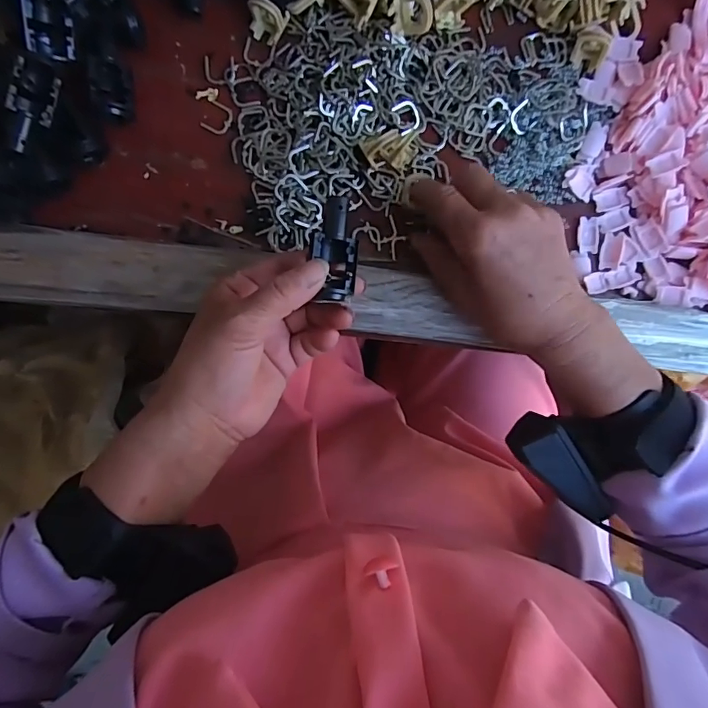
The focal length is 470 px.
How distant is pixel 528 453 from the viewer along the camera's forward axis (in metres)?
0.27

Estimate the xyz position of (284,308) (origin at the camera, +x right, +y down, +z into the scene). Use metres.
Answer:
(-0.033, -0.022, 0.226)

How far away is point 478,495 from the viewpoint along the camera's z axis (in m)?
0.34

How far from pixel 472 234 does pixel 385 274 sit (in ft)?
0.22

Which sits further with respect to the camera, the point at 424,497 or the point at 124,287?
the point at 424,497

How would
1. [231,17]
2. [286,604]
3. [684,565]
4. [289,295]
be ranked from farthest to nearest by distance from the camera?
[231,17]
[684,565]
[289,295]
[286,604]

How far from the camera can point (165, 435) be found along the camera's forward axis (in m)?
0.23

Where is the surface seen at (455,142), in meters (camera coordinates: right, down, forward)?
(0.067, -0.141, 0.309)

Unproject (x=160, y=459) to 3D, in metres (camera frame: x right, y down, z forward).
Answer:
(-0.094, 0.051, 0.231)

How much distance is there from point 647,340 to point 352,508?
0.733 ft

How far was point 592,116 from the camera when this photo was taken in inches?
12.13

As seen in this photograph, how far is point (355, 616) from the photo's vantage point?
0.561 feet

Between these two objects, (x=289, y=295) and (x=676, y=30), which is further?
(x=676, y=30)

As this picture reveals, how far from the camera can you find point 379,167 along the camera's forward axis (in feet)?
0.99

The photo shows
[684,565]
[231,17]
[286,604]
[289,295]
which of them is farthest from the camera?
[231,17]

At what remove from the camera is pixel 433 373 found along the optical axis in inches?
17.91

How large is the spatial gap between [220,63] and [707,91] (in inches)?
12.46

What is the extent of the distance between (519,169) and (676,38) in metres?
0.14

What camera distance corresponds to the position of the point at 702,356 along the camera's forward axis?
313 mm

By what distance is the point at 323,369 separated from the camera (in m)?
0.42

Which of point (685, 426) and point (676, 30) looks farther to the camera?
point (676, 30)

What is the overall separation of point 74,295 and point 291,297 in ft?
0.49

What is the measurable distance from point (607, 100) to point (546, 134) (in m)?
0.05
